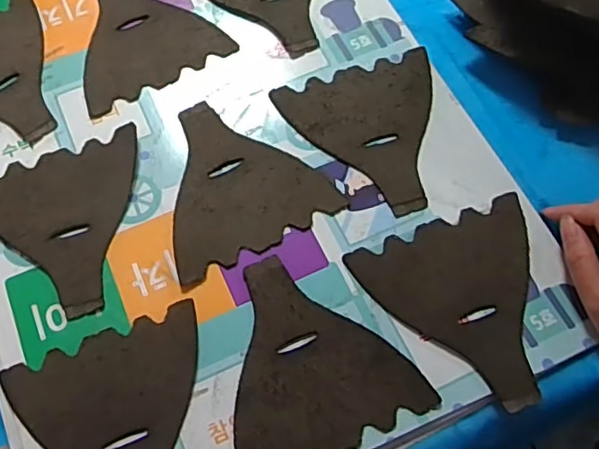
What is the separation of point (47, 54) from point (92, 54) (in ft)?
0.127

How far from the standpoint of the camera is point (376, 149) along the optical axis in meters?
0.452

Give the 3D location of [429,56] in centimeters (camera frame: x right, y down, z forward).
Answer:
(10.9, -14.0, 49.3)

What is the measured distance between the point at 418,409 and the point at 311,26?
0.312 metres

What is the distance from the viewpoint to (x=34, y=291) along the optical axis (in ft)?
1.306

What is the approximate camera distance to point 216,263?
413mm

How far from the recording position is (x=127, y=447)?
1.193 ft

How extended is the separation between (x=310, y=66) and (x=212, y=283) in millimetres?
198

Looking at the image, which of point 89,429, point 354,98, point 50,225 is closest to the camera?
point 89,429

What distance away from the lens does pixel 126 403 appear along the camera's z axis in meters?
0.374

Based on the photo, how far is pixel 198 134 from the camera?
17.62 inches

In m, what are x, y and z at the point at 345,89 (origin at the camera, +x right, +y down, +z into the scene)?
(0.037, -0.109, 0.471)

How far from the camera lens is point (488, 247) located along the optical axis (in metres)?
0.431

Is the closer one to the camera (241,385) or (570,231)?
(241,385)

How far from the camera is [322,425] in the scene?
37.7 centimetres

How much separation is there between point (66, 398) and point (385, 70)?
34.3 cm

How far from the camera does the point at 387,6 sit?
1.661 ft

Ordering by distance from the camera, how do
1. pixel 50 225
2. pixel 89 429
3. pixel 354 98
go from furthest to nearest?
pixel 354 98
pixel 50 225
pixel 89 429

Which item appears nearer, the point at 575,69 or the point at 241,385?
the point at 241,385

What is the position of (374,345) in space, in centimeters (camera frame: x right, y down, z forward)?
(4.9, 8.0, 39.7)

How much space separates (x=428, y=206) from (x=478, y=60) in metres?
0.143

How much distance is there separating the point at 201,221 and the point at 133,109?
11.4cm
